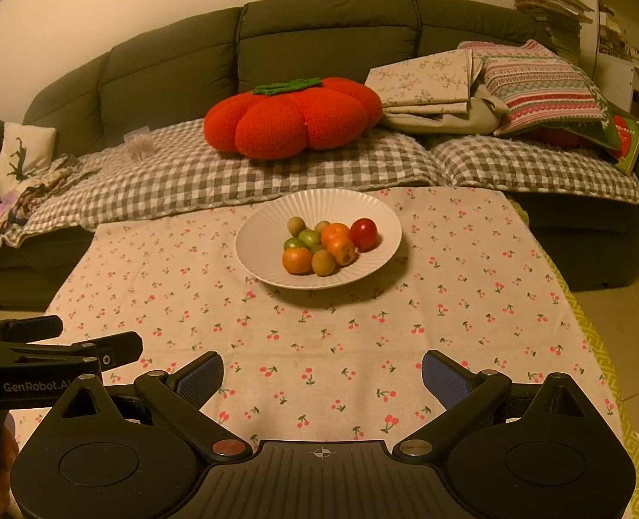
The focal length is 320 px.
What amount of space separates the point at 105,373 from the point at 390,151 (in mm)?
580

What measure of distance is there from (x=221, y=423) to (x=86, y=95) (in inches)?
53.53

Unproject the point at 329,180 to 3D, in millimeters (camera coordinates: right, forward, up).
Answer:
(18, 533, 134)

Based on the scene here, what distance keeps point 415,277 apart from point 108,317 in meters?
0.42

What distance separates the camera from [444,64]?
0.63m

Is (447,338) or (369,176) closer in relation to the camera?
(447,338)

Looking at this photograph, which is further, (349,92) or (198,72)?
(198,72)

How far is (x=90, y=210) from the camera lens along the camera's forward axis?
0.57m

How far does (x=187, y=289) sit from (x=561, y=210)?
28.52 inches

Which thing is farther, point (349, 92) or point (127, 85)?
point (127, 85)

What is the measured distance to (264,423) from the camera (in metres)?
0.26

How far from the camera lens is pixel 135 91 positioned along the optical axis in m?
0.91

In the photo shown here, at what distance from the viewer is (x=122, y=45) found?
2.937ft

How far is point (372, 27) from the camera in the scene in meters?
0.79

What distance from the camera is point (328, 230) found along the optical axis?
40.6 cm

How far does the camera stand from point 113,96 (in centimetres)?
92.3

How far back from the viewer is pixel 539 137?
22.68 inches

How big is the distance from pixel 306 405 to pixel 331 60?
3.122 feet

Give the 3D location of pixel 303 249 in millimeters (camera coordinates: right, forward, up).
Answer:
(-19, 368, 11)

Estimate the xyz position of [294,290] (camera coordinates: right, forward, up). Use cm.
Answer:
(-3.1, 38.2, -3.7)

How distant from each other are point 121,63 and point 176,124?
1.502 feet

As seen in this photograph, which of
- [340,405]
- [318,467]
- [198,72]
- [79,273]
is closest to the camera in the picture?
[318,467]

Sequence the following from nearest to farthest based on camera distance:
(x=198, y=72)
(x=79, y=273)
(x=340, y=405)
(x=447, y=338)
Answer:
1. (x=340, y=405)
2. (x=447, y=338)
3. (x=79, y=273)
4. (x=198, y=72)
